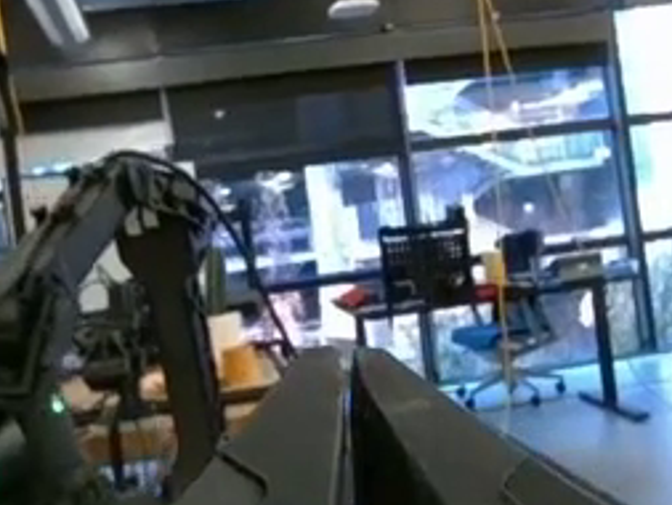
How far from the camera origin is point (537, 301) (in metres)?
4.846

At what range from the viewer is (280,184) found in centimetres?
484.1

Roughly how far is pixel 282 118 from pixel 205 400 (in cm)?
422.3

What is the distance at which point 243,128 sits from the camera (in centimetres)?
483.6

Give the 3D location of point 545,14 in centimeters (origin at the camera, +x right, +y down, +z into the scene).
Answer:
(122.3, -139.7, 512.4)

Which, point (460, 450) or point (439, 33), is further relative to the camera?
point (439, 33)

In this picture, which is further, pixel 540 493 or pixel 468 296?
pixel 468 296

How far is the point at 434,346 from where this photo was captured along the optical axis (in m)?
4.751

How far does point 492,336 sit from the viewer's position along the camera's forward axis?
4802 millimetres

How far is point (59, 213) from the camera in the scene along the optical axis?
560 mm

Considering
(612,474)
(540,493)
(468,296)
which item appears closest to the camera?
(540,493)

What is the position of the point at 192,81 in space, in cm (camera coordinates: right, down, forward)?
(-81.4, -96.6, 481.2)

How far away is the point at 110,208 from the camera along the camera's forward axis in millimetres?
622

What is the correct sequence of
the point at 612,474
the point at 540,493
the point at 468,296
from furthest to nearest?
1. the point at 468,296
2. the point at 612,474
3. the point at 540,493

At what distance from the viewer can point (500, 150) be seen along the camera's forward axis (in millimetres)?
5046

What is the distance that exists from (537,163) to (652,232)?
0.782 m

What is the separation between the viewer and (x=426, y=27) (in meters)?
5.017

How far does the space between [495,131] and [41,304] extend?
474.5 centimetres

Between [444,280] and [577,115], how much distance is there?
131.4 cm

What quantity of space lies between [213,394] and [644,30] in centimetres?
501.3

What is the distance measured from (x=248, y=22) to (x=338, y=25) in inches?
20.41

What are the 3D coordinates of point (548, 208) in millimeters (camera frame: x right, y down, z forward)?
(1220, -255, 5067)

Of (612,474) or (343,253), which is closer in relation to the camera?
(612,474)
